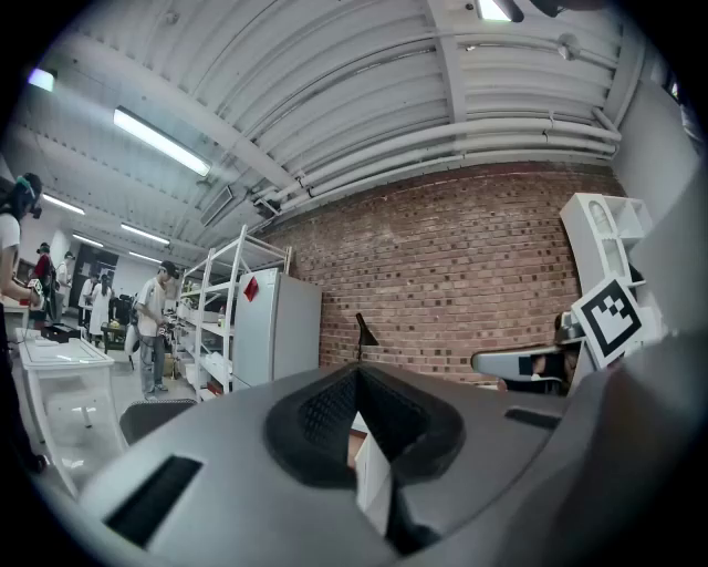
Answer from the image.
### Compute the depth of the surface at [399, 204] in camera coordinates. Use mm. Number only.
1426

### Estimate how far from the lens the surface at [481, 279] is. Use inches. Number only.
39.9

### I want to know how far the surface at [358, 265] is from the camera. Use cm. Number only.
147.9

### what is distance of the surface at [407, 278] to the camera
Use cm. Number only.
125.9

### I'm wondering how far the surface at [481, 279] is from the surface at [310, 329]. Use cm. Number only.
136.2

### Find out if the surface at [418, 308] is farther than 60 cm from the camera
yes

